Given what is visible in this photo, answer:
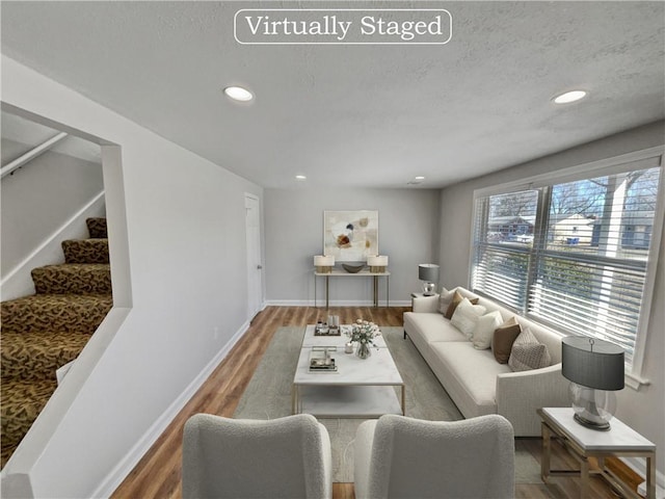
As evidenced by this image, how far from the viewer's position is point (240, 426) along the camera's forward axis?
107 centimetres

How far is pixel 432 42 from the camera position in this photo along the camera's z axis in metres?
0.97

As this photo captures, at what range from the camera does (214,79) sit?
1239 mm

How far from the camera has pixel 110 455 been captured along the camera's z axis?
1646mm

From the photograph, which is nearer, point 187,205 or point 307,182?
point 187,205

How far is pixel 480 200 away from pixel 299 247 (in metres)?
3.20

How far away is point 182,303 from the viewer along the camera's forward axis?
2404 millimetres

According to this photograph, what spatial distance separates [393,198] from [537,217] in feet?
8.72

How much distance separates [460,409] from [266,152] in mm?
2823

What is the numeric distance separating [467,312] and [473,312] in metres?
0.07

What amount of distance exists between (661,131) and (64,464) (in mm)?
4010

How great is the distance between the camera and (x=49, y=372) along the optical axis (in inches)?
65.7

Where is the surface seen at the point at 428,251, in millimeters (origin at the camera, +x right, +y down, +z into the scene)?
(1915, 31, 5273)

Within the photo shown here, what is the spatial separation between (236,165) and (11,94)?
80.0 inches

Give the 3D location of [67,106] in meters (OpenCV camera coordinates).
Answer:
(-1.35, -0.73, 1.35)

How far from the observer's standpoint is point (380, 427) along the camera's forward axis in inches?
42.7

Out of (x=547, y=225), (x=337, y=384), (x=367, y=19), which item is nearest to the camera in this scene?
(x=367, y=19)

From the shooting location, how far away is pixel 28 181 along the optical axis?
2.20 meters

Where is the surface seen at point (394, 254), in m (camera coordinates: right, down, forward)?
(1.23, 0.09, 5.27)

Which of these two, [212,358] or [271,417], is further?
[212,358]

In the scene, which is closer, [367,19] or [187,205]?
[367,19]

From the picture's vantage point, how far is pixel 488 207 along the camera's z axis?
3.63 meters

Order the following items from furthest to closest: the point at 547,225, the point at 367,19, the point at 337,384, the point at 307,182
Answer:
1. the point at 307,182
2. the point at 547,225
3. the point at 337,384
4. the point at 367,19
